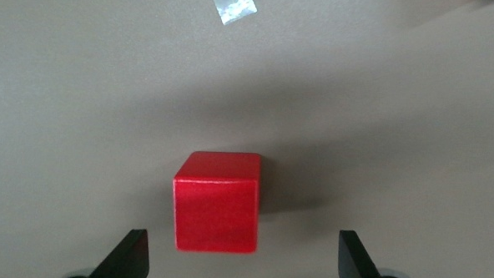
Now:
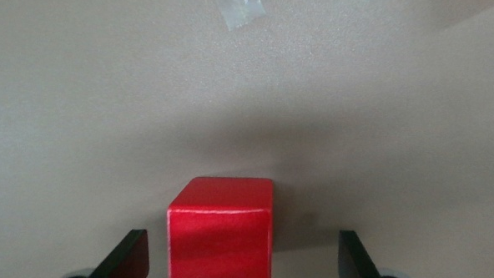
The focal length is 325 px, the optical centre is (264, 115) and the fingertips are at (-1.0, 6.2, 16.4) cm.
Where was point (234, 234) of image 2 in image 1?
[228, 200]
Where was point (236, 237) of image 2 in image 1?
[229, 203]
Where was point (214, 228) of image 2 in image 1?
[211, 194]
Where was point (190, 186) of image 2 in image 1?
[191, 159]
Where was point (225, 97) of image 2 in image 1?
[220, 83]
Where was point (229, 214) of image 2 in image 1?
[223, 184]
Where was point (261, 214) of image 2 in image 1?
[250, 184]
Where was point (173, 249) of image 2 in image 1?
[178, 211]
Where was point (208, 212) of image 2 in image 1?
[206, 182]
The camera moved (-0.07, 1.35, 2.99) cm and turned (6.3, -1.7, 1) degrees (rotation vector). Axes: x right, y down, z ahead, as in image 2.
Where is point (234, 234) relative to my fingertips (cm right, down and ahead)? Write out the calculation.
Same point in image 1: (228, 200)
Lens distortion: small
Corrected for the turn = (228, 200) rotated by (-6.3, 1.7, -1) degrees = (238, 240)
Shift in y = 240 − 234 = 6 px, too small to triangulate
Depth ≈ 14.8 cm
Right of the camera = (x − centre x) × depth / focal length = (234 − 264) × 14.8 / 325 = -1.4 cm
Down from the camera = (y − centre y) × depth / focal length = (234 − 115) × 14.8 / 325 = 5.4 cm
Offset = (right, down, depth) − fingertips = (-1.4, 5.4, 14.8) − (-1.0, 6.2, 16.4) = (-0.4, -0.8, -1.6) cm
Between the fingers? yes
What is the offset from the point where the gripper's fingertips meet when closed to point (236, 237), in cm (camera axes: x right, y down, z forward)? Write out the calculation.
Same point in image 1: (229, 203)
Lens distortion: small
Corrected for the turn = (229, 203) rotated by (-6.3, 1.7, -1) degrees = (240, 243)
Shift in y = 243 − 237 = 6 px, too small to triangulate
Depth ≈ 14.8 cm
Right of the camera = (x − centre x) × depth / focal length = (236 − 264) × 14.8 / 325 = -1.3 cm
Down from the camera = (y − centre y) × depth / focal length = (237 − 115) × 14.8 / 325 = 5.6 cm
Offset = (right, down, depth) − fingertips = (-1.3, 5.6, 14.8) − (-1.0, 6.2, 16.4) = (-0.3, -0.6, -1.6) cm
Between the fingers? yes
